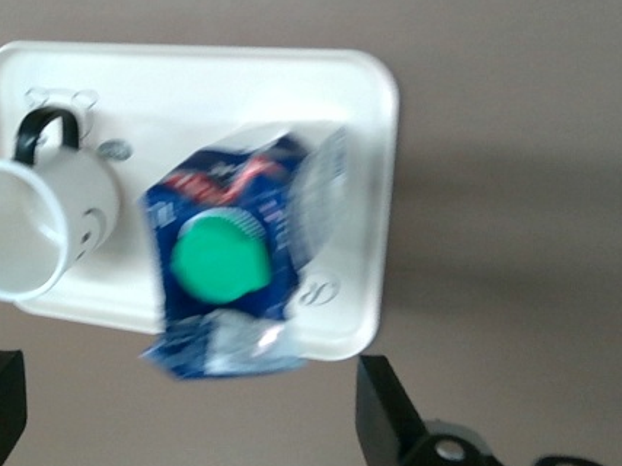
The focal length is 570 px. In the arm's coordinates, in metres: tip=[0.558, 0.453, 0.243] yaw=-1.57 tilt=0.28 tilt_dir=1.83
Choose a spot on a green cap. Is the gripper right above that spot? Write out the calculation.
Green cap: pixel (219, 259)
Where the gripper would land: (237, 303)
Error right in the picture ≈ -0.006 m
Error up in the picture ≈ 0.017 m
Picture right, in the arm's axes = (cos(yaw), sin(yaw)) = (cos(-1.57), sin(-1.57)) = (0.001, -1.000)
Picture up, in the arm's axes = (-sin(yaw), cos(yaw)) = (1.000, 0.001)
Move = error right * picture right + error up * picture up = -0.006 * (0.001, -1.000) + 0.017 * (1.000, 0.001) = (0.017, 0.006) m
Target = tip + move = (0.558, 0.453) + (0.017, 0.006) = (0.575, 0.459) m
Length of the move = sqrt(0.017^2 + 0.006^2) = 0.018 m
Lined up (within 0.02 m)? 0.018 < 0.02, so yes
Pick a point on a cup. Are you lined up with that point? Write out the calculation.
Cup: pixel (21, 220)
Where the gripper would land: (237, 303)
Error right in the picture ≈ -0.214 m
Error up in the picture ≈ -0.032 m (measured parallel to the ground, though from here the point appears above the landing spot)
Picture right, in the arm's axes = (cos(yaw), sin(yaw)) = (cos(-1.57), sin(-1.57)) = (0.001, -1.000)
Picture up, in the arm's axes = (-sin(yaw), cos(yaw)) = (1.000, 0.001)
Move = error right * picture right + error up * picture up = -0.214 * (0.001, -1.000) + (-0.032) * (1.000, 0.001) = (-0.032, 0.214) m
Target = tip + move = (0.558, 0.453) + (-0.032, 0.214) = (0.526, 0.667) m
Length of the move = sqrt((-0.032)^2 + 0.214^2) = 0.216 m
Lined up (within 0.02 m)? 0.216 >= 0.02, so no
